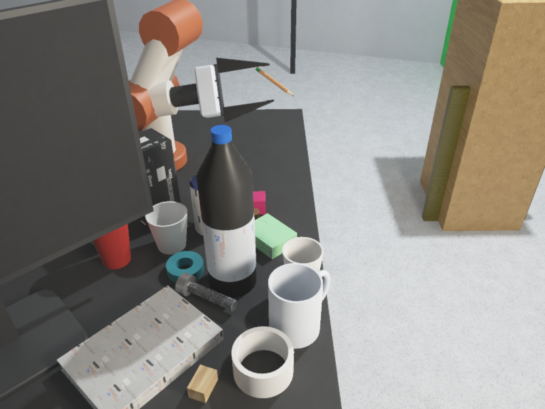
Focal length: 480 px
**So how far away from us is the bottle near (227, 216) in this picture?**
The picture puts the bottle near (227, 216) at a depth of 75.2 cm.

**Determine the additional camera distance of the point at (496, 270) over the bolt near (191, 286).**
The depth of the point at (496, 270) exceeds that of the bolt near (191, 286) by 104.5 cm.

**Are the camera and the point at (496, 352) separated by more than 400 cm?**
no

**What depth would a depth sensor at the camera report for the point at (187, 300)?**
The depth of the point at (187, 300) is 82.0 cm.

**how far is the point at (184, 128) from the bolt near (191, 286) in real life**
distance from the bolt near (191, 286) to the point at (184, 128) is roughly 65.4 cm

